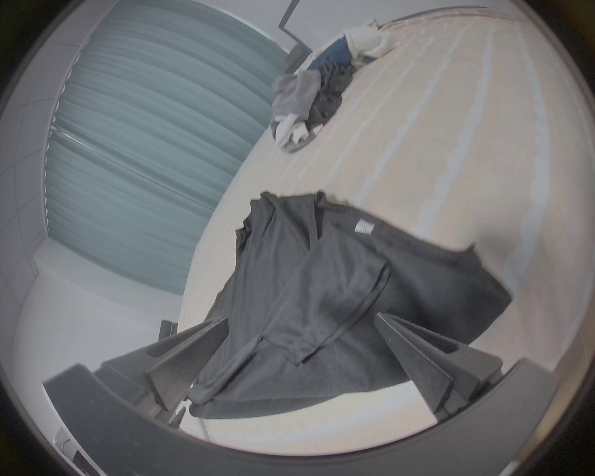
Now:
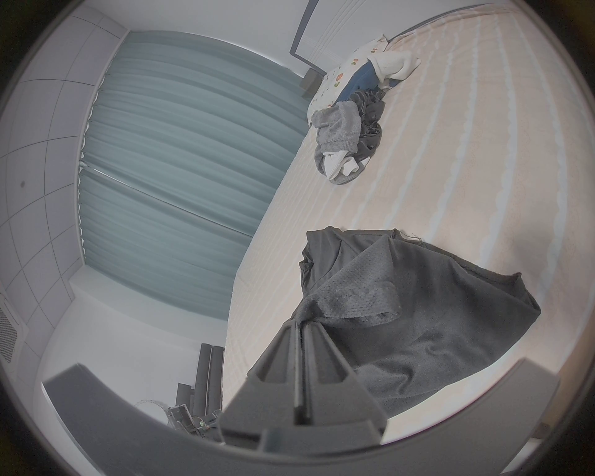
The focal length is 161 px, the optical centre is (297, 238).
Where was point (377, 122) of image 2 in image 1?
[340, 94]
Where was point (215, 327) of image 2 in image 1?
[175, 303]
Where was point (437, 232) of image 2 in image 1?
[368, 196]
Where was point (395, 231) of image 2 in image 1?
[321, 194]
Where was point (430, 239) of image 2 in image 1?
[360, 203]
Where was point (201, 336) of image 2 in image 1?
[161, 312]
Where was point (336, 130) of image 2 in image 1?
[290, 94]
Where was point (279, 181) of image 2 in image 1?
[246, 154]
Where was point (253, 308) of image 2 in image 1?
[202, 281]
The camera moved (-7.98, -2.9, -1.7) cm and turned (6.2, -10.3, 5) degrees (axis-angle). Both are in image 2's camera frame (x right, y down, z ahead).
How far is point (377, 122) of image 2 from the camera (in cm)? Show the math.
Same point in image 1: (340, 94)
Lens distortion: too large to triangulate
Estimated depth ≈ 35.9 cm
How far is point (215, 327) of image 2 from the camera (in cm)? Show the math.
Same point in image 1: (175, 303)
Lens distortion: too large to triangulate
Estimated depth ≈ 221.4 cm
